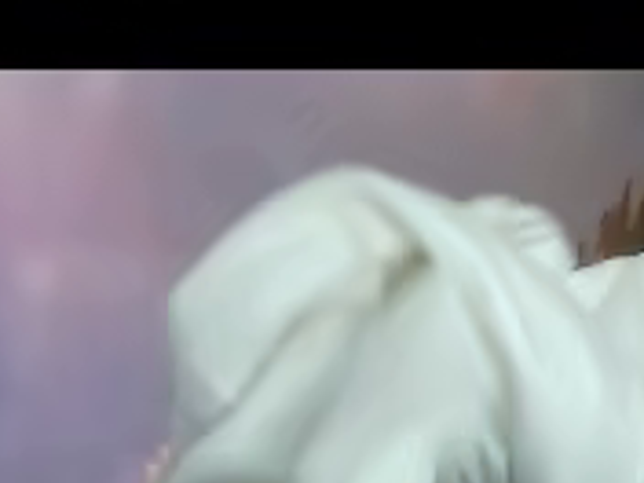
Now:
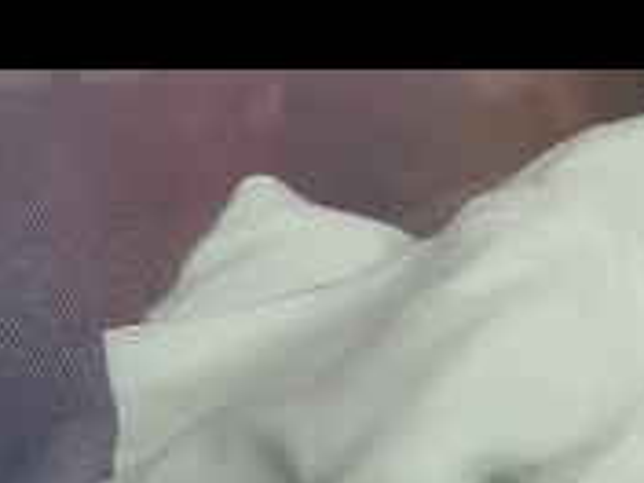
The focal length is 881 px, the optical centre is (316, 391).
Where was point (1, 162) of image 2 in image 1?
out of view
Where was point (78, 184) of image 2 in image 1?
out of view
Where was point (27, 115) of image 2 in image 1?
out of view
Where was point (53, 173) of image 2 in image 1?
out of view
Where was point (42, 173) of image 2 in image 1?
out of view
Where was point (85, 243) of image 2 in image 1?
out of view
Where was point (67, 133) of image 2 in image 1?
out of view
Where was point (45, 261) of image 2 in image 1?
out of view
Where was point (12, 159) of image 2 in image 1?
out of view
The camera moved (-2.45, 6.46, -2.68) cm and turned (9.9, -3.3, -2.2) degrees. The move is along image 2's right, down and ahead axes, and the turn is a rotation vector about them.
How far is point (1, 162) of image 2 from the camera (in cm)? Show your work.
In image 1: out of view, so can't triangulate
Estimated depth ≈ 25.8 cm
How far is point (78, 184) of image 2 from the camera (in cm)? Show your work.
In image 1: out of view, so can't triangulate
Estimated depth ≈ 26.9 cm
